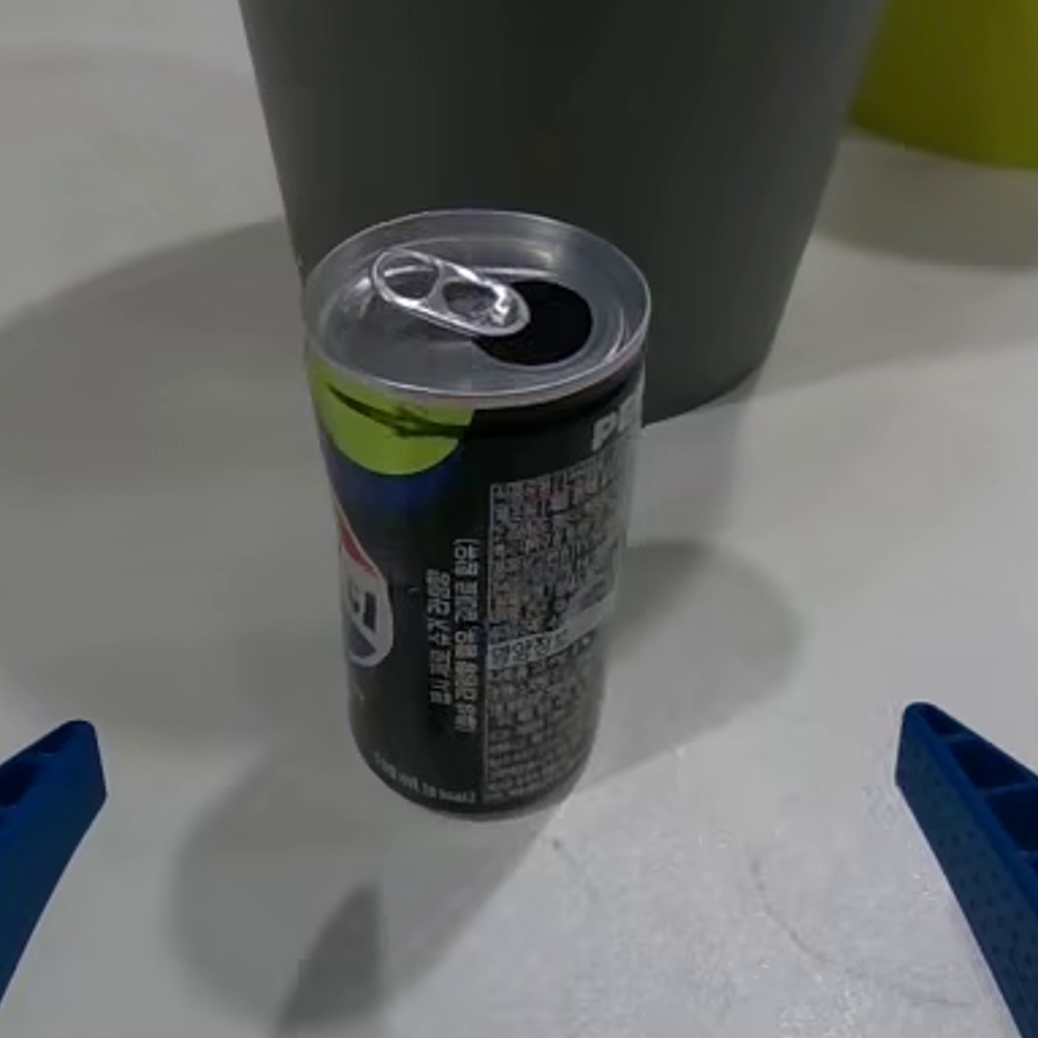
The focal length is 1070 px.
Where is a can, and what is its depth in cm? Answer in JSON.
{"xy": [481, 424], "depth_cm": 14.5}
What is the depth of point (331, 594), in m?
0.250
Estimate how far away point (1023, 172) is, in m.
0.435
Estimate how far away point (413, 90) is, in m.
0.234
